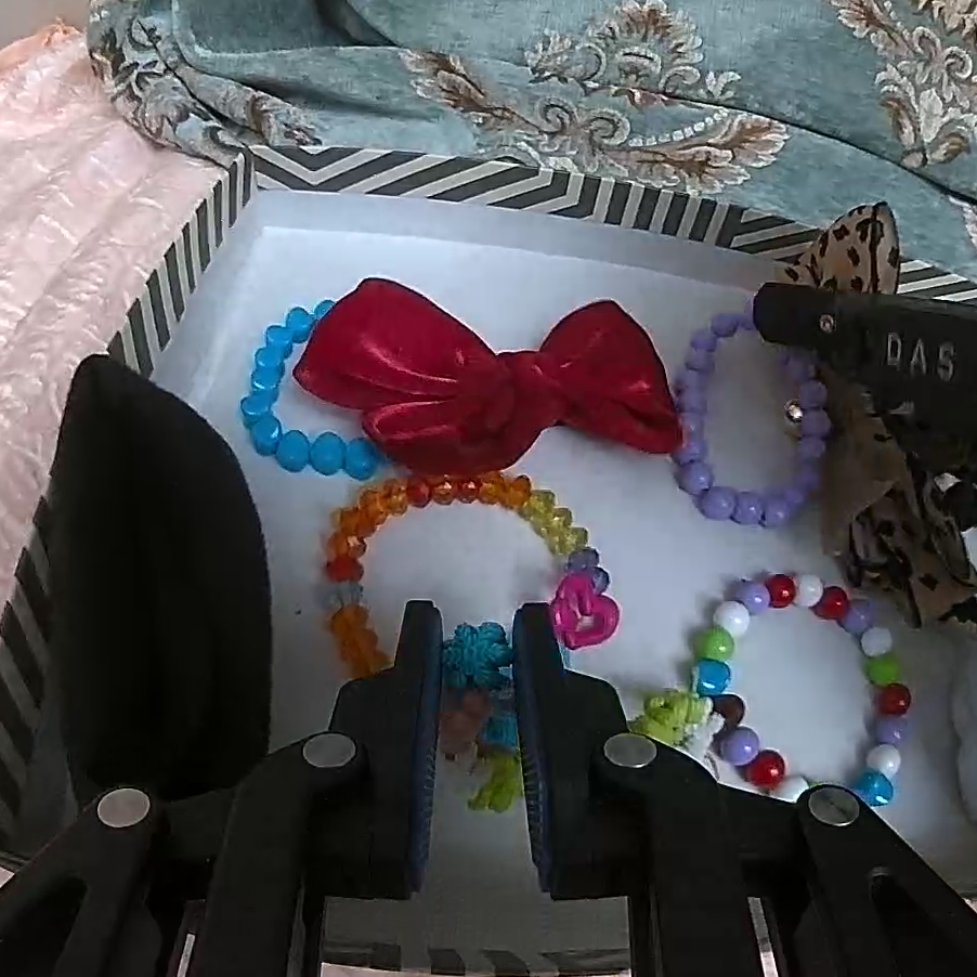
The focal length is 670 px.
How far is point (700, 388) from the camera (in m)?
0.206
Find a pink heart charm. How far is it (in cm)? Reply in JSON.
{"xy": [586, 616], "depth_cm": 15.8}
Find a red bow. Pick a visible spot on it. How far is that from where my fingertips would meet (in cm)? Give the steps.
Where the fingertips would meet: pixel (470, 643), depth ≈ 13.1 cm
Red bow: pixel (441, 406), depth ≈ 16.7 cm
Ahead = object depth - fingertip depth = 16.7 - 13.1 = 3.6 cm
Right of the fingertips ≈ -0.7 cm
Down from the fingertips ≈ -5.1 cm
Distance = √(ahead² + right² + down²) = √(3.6² + (-0.7)² + (-5.1)²) = 6.3 cm
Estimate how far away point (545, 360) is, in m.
0.184
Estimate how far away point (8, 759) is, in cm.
9.9
